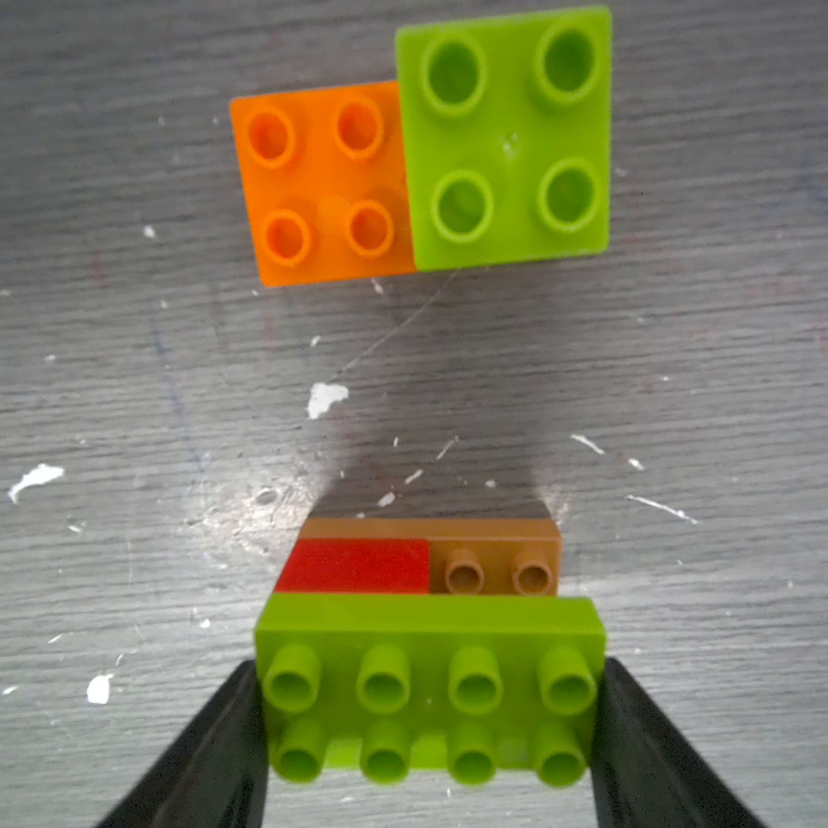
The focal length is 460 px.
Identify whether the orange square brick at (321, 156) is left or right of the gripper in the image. Left
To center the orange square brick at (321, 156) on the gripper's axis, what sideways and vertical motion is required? Left by 2.3 centimetres, up by 8.9 centimetres
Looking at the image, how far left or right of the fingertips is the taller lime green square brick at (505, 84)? Right by 0.8 centimetres
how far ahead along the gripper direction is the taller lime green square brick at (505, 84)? 1.4 centimetres
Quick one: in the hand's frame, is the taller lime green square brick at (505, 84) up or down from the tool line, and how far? Up by 9.7 centimetres
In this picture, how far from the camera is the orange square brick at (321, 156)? 8.4 centimetres
